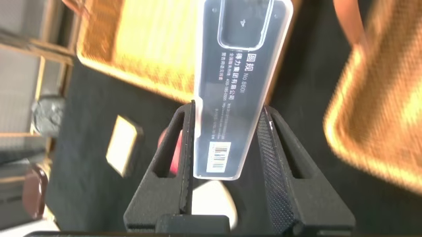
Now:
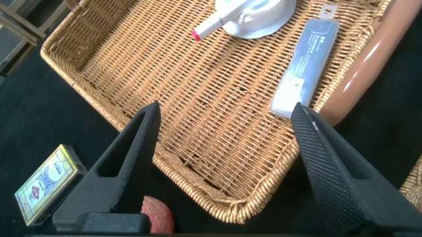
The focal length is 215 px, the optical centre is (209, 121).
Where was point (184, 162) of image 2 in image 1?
hidden
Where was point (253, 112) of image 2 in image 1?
hidden
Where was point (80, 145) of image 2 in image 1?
[131, 113]
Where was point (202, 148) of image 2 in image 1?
hidden
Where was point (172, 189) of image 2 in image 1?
hidden
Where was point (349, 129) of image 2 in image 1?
[317, 17]
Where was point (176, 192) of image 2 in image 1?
hidden
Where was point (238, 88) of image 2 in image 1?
hidden
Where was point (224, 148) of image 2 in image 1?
hidden
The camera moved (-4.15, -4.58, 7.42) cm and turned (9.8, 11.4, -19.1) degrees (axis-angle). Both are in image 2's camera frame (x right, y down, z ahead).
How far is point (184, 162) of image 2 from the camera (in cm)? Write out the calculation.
Match in image 1: hidden, so can't triangulate
Depth ≈ 25.2 cm
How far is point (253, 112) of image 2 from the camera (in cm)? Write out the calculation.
Match in image 1: hidden, so can't triangulate
Depth ≈ 25.5 cm
